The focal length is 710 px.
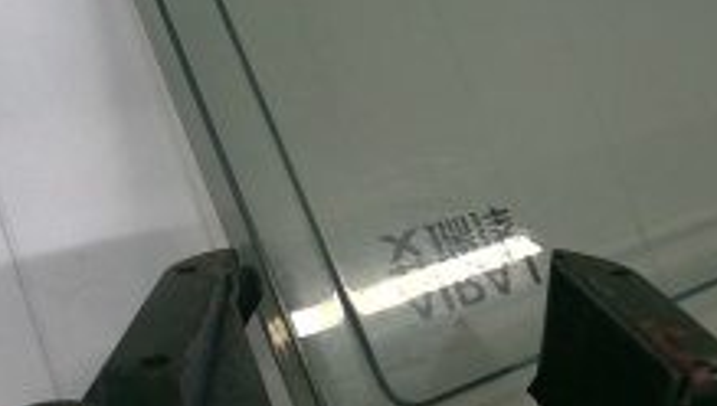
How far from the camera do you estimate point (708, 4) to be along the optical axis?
0.612ft

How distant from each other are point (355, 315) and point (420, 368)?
1.5 centimetres

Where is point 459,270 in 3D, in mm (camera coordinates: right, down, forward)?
(19, 13, 136)

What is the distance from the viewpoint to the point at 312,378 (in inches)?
4.41

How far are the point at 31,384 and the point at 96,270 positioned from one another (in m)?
0.020

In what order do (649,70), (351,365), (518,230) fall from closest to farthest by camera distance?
1. (351,365)
2. (518,230)
3. (649,70)

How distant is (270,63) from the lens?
133mm

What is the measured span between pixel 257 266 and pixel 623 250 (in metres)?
0.083

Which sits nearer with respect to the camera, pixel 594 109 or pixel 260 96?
pixel 260 96

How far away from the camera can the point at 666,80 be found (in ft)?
0.568

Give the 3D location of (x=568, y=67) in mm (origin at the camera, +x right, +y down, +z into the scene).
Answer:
(46, -29, 162)

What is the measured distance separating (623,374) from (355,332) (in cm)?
5.4

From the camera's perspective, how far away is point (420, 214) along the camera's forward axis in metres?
0.136

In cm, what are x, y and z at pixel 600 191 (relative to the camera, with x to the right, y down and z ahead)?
(5.2, -0.2, 15.6)

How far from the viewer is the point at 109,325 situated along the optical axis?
0.109 meters

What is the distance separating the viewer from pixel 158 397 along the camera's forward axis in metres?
0.068

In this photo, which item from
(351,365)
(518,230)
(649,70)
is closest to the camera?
(351,365)

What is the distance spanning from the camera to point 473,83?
0.150 m

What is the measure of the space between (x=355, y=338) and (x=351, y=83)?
49 millimetres

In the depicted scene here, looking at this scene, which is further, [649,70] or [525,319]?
[649,70]

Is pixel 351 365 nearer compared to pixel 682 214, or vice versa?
pixel 351 365

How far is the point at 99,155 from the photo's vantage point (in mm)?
116
